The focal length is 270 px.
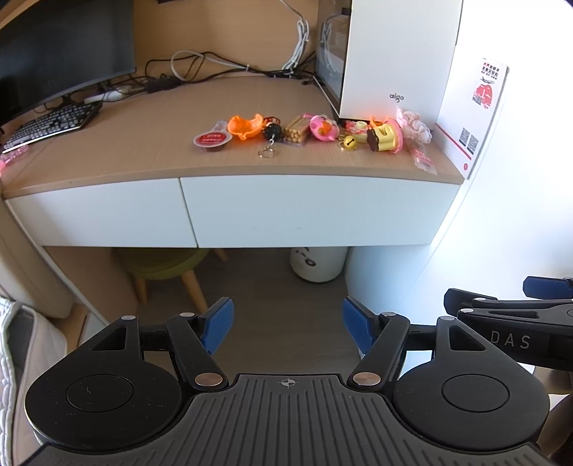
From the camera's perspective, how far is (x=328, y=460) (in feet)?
0.12

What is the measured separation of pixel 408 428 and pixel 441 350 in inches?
1.36

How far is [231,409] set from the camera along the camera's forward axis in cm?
4.9

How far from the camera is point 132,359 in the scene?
6.1 cm

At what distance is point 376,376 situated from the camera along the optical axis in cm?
6.1

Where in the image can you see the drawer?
(315, 212)

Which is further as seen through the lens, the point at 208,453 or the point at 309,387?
the point at 309,387

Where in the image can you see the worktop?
(215, 158)

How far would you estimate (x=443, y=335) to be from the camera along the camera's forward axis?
7.6cm

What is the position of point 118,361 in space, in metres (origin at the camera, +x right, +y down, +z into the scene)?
(-0.050, 0.036, 0.059)

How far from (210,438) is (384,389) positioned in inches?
1.74

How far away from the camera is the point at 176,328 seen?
3.28 inches

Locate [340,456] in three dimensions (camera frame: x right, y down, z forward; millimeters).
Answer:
(9, 41, 37)

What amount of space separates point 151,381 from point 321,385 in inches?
1.70

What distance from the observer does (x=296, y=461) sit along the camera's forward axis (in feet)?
0.12

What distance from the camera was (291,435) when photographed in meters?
0.04
